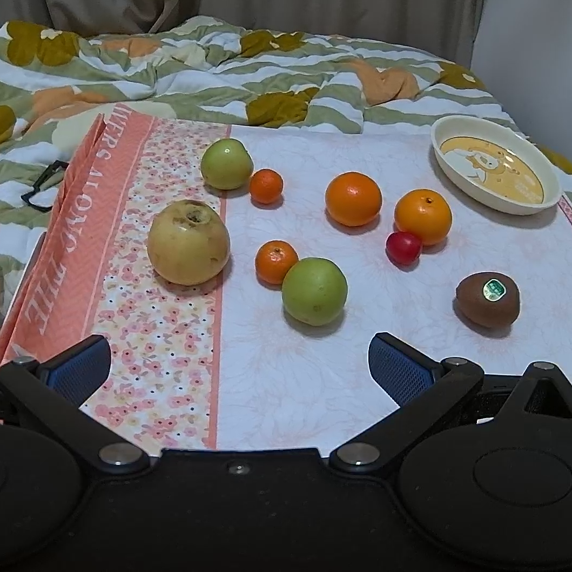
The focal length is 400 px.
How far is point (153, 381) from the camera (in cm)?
28.8
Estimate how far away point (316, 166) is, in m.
0.465
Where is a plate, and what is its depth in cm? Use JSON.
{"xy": [495, 166], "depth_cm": 46.8}
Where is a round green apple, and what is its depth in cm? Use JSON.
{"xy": [315, 283], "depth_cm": 29.4}
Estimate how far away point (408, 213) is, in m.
0.361
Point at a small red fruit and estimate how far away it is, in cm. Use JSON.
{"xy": [402, 246], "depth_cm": 35.0}
